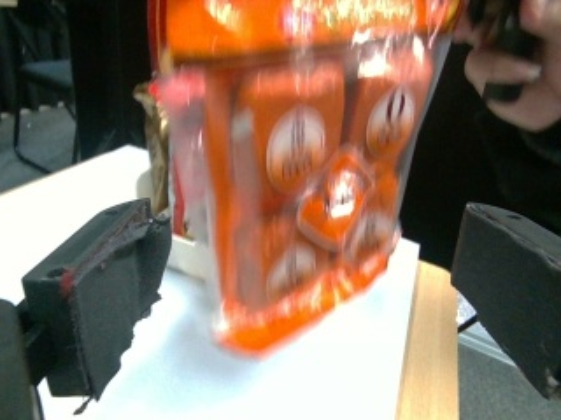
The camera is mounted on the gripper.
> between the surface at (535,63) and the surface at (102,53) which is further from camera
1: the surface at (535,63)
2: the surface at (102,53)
2: the surface at (102,53)
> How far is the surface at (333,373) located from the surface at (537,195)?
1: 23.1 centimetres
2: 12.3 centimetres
1: 23.1 centimetres
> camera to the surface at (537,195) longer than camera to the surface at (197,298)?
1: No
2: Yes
1: No
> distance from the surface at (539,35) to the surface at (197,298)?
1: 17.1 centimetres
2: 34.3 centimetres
2: 34.3 centimetres
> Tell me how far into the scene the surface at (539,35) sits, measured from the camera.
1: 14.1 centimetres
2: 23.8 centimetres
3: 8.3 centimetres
2: 23.8 centimetres
